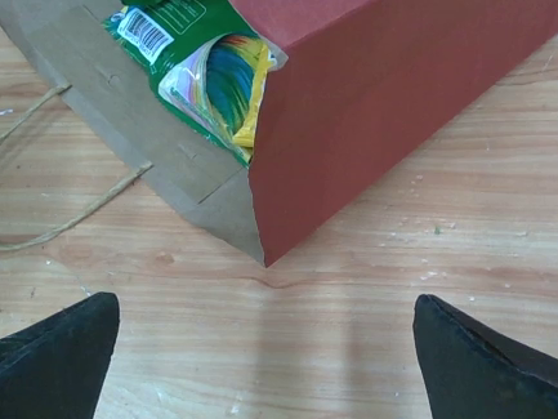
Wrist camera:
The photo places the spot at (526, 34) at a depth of 25.5cm.
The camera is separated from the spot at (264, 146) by 15.5cm.
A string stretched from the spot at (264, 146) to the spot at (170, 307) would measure 12.9cm.
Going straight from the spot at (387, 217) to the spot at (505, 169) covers 7.1cm.
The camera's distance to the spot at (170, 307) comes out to 25.2cm.
